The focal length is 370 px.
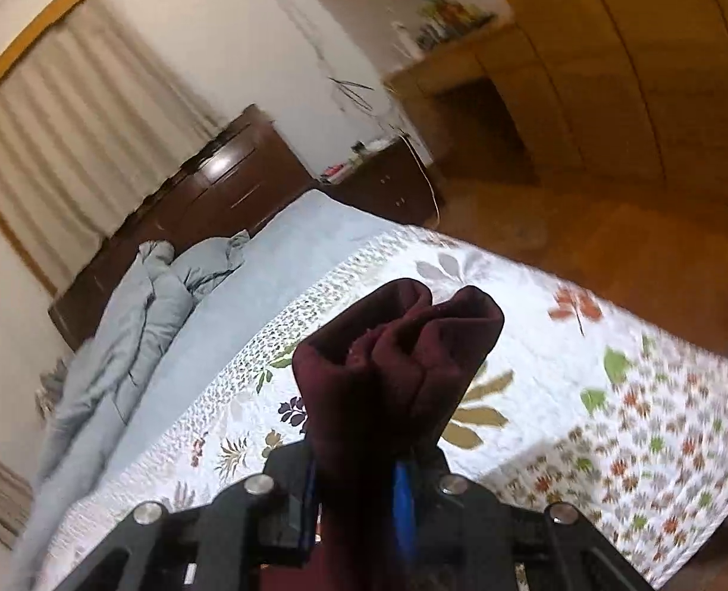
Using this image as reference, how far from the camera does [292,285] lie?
90.5 centimetres

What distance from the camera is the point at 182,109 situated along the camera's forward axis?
1573mm

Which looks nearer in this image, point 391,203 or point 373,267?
point 373,267

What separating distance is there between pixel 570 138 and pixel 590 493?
1339 mm

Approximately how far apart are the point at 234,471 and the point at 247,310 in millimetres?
594

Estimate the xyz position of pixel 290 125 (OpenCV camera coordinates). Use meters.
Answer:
(-0.406, -0.968, 1.875)

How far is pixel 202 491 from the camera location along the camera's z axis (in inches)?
18.44

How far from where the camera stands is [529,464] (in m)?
0.238

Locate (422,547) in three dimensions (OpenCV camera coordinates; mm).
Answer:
(12, 51, 60)

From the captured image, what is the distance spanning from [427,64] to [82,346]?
2372 mm

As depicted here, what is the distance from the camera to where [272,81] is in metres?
1.763

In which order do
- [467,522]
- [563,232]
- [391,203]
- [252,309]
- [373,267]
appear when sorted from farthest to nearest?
[391,203] > [563,232] > [252,309] > [373,267] > [467,522]

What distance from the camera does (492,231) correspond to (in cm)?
146.4

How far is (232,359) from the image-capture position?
0.785 metres

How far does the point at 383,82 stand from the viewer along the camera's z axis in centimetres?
192.7

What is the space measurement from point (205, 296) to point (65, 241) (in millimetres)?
1093

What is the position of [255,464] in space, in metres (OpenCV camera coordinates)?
(-0.150, 0.230, 0.446)

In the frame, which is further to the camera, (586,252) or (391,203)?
(391,203)

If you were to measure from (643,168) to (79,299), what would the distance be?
2779mm

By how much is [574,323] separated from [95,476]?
50.92 inches

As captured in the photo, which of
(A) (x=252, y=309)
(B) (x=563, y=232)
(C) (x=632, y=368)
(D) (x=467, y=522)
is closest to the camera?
(D) (x=467, y=522)

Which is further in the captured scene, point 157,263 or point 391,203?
point 391,203

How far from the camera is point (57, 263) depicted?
1.568 metres
